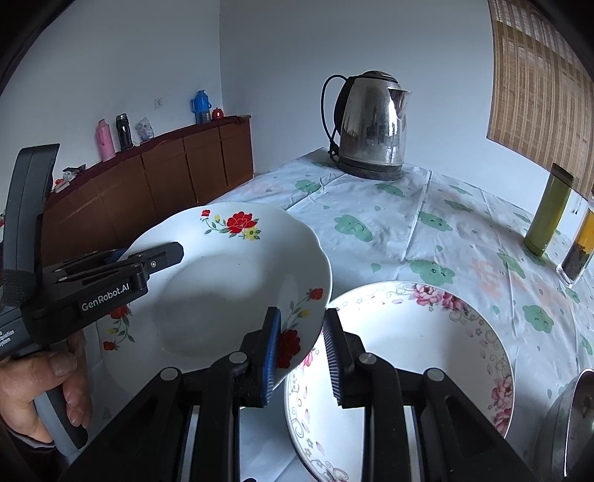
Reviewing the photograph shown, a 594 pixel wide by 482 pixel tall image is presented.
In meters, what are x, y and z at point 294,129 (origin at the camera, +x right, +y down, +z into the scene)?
(-0.038, -1.130, 1.830)

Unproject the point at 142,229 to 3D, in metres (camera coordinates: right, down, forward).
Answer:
(-1.242, -0.202, 1.493)

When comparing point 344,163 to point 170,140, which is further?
point 170,140

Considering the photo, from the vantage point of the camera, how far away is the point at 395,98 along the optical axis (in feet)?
1.14

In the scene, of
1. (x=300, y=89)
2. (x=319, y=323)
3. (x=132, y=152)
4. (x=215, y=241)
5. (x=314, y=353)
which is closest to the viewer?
(x=319, y=323)

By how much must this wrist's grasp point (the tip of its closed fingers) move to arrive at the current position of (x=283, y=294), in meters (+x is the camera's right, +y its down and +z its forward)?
(-0.011, -0.010, 0.021)

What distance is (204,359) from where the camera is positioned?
5.14 inches

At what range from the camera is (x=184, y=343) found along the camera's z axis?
0.14 metres

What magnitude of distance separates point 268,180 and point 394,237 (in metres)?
0.27

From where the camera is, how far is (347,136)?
451 mm

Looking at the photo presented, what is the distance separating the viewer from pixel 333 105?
1512 mm

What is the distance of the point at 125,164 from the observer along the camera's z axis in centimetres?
116.9

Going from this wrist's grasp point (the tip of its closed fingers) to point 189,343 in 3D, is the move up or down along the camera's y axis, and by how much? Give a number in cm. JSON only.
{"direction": "down", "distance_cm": 2.5}

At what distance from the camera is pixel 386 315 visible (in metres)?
0.18

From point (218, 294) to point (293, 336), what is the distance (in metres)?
0.08

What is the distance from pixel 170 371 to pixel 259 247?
12.6cm

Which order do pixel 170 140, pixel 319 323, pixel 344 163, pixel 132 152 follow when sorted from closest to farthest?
pixel 319 323
pixel 344 163
pixel 132 152
pixel 170 140

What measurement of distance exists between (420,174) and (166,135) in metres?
1.98

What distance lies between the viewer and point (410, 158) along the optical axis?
1439 millimetres

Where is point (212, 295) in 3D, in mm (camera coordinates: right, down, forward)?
(-65, 31, 161)

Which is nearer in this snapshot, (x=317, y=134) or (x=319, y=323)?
(x=319, y=323)

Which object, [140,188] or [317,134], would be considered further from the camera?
[317,134]

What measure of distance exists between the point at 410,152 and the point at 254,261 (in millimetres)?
1685

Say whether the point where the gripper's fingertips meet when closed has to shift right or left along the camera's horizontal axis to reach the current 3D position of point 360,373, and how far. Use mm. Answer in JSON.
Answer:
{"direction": "right", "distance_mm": 20}

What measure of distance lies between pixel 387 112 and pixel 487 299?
0.39 m

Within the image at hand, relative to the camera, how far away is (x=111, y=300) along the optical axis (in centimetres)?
8.7

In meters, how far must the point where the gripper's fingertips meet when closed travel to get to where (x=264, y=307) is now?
0.03
